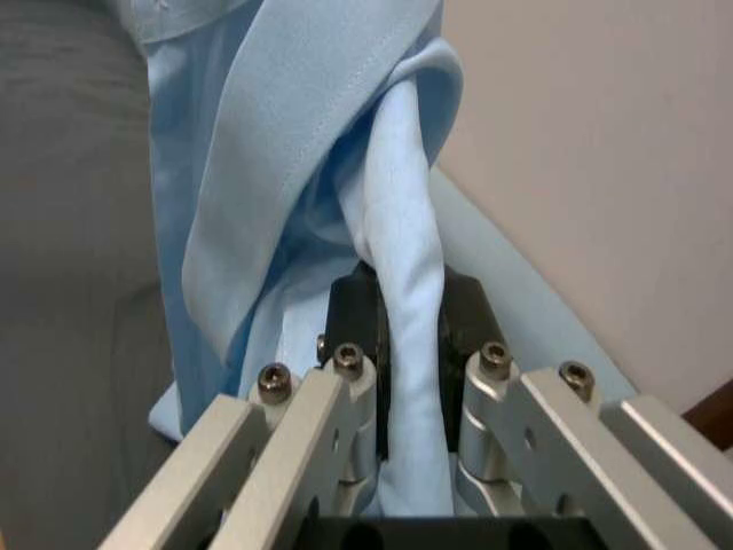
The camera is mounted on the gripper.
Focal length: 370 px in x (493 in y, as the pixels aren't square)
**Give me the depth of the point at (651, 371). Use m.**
It's 0.581 m away.

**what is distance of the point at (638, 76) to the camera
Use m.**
Estimated at 0.507 m.

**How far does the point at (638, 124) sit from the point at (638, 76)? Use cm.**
Close to 4.8 cm.

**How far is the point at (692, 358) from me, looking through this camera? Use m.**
0.542 m.

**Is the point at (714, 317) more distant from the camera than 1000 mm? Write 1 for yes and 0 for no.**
0

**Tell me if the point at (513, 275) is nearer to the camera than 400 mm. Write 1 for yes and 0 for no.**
0

